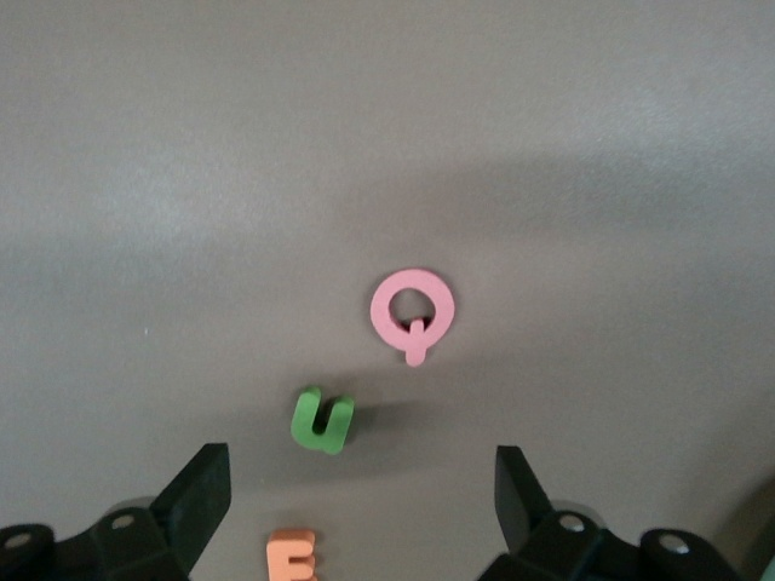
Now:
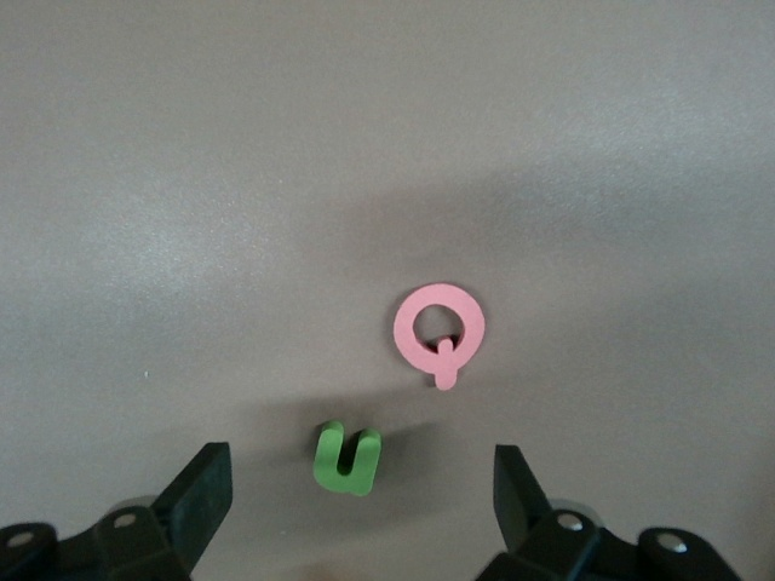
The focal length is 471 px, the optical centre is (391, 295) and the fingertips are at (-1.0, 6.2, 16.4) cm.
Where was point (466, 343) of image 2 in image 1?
[437, 325]
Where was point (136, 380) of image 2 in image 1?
[137, 336]
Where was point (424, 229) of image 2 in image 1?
[406, 217]
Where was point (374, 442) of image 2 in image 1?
[347, 408]
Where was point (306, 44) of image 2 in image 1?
[306, 35]
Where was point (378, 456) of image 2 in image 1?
[350, 421]
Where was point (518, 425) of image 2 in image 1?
[481, 402]
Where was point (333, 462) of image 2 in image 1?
[309, 422]
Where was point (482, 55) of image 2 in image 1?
[472, 55]
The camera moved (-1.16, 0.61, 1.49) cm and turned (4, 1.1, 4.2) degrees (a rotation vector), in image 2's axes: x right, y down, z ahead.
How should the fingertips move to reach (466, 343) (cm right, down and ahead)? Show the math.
In image 1: (437, 325)
Lens distortion: small
With the camera's turn undone = (437, 325) rotated by (-4, -1.1, -4.2) degrees = (431, 355)
Disparity in x = 431 - 466 = -35 px
Pixels from centre = 431 - 391 = 40 px
Depth = (focal length * move right - pixels from centre * move ahead) / disparity = (471 * (-1.16) - 40 * 1.49) / (-35) = (-546.36 - 59.6) / (-35) = -605.96 / (-35) = 17.3 cm
Right of the camera = (x - centre x) * depth / focal length = (466 - 391) * 17.3 / 471 = 2.8 cm
Down from the camera = (y - centre y) * depth / focal length = (343 - 295) * 17.3 / 471 = 1.8 cm
Offset = (right, down, depth) - fingertips = (2.8, 1.8, 17.3) - (-1.0, 6.2, 16.4) = (3.8, -4.4, 0.9) cm
Would the fingertips close on that exact spot? no
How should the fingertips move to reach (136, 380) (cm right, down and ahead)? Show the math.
In image 1: (137, 336)
Lens distortion: small
With the camera's turn undone = (137, 336) rotated by (-4, -1.1, -4.2) degrees = (128, 389)
Disparity in y = 389 - 380 = 9 px, too small to triangulate
Estimated depth: about 17.7 cm
Right of the camera = (x - centre x) * depth / focal length = (136 - 391) * 17.7 / 471 = -9.6 cm
Down from the camera = (y - centre y) * depth / focal length = (380 - 295) * 17.7 / 471 = 3.2 cm
Offset = (right, down, depth) - fingertips = (-9.6, 3.2, 17.7) - (-1.0, 6.2, 16.4) = (-8.6, -3.0, 1.3) cm
Would the fingertips close on that exact spot? no
